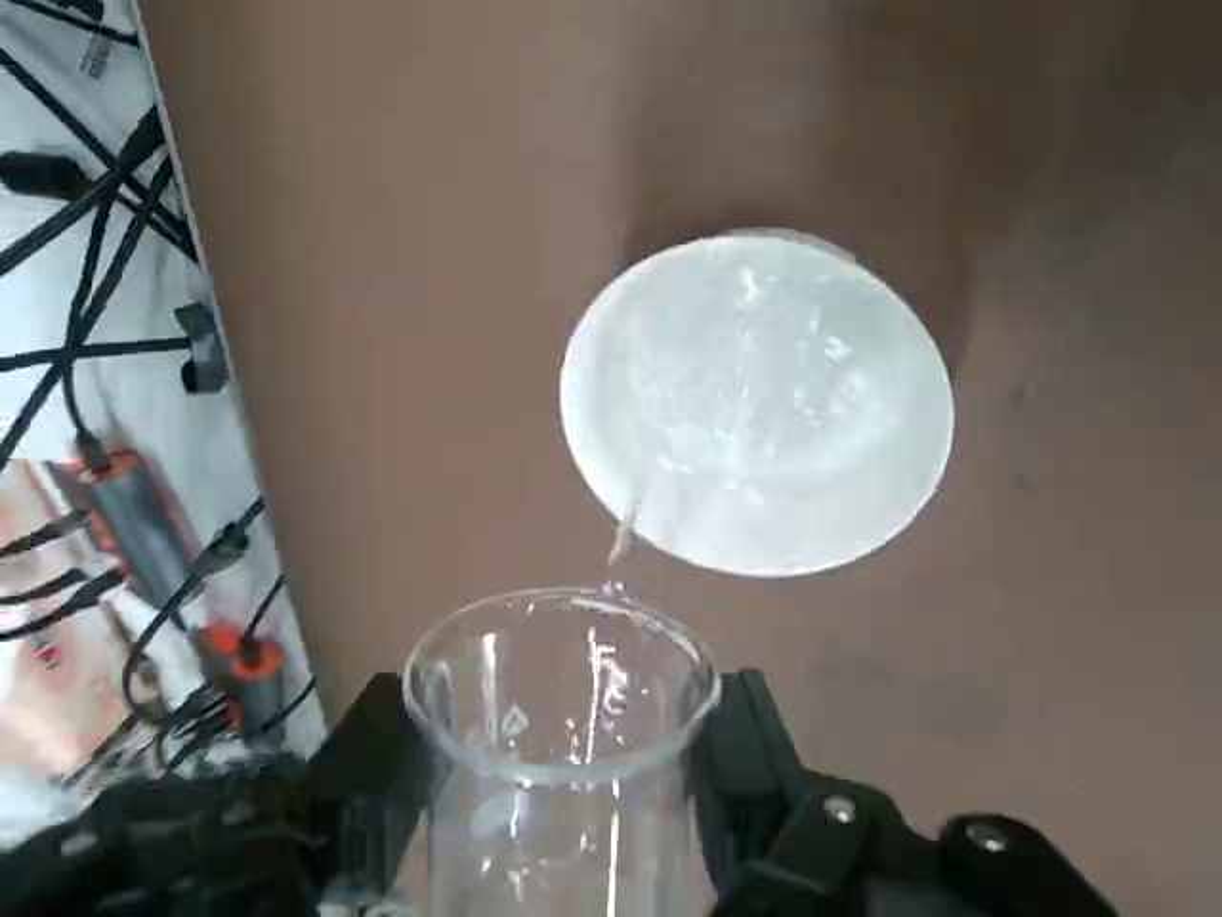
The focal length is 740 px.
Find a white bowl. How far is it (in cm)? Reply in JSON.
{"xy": [764, 404], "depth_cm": 23.7}
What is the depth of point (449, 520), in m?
0.358
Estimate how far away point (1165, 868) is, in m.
0.346
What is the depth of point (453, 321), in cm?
29.3
